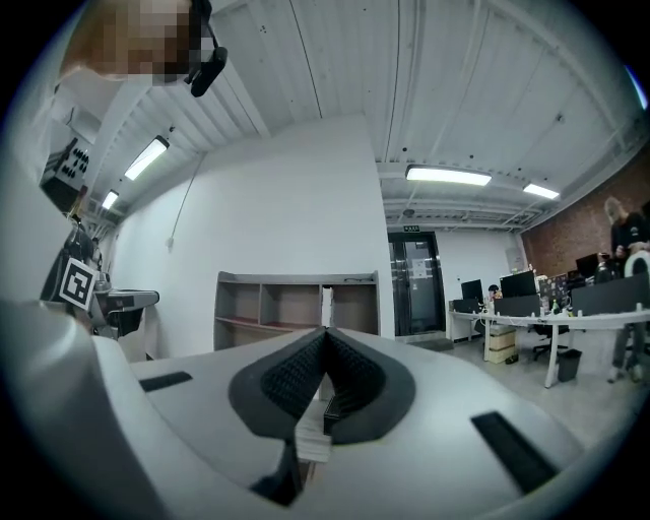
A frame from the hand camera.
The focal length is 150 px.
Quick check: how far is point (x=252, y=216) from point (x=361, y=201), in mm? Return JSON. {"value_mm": 757}
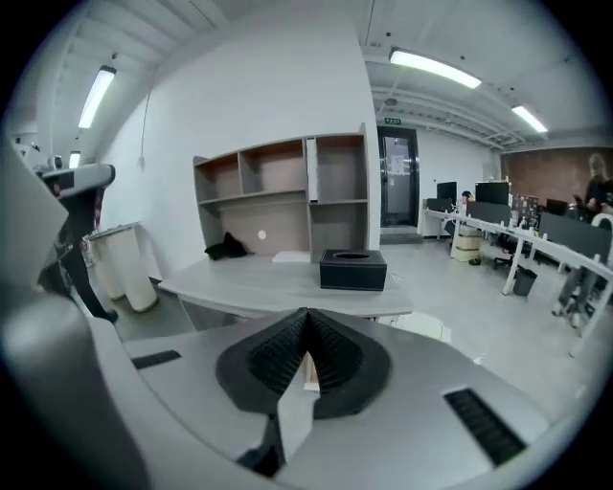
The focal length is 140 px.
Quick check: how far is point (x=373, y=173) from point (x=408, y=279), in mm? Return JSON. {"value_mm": 1675}
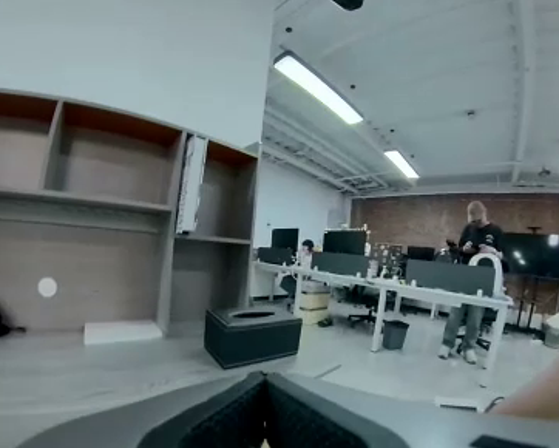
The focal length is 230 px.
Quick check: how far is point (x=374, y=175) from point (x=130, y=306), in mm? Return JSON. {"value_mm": 5065}
